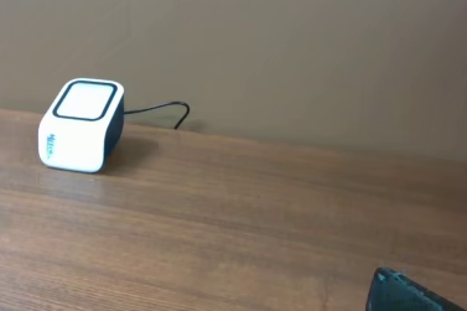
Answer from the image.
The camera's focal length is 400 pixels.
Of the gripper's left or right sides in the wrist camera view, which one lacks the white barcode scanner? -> right
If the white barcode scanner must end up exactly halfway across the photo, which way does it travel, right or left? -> right
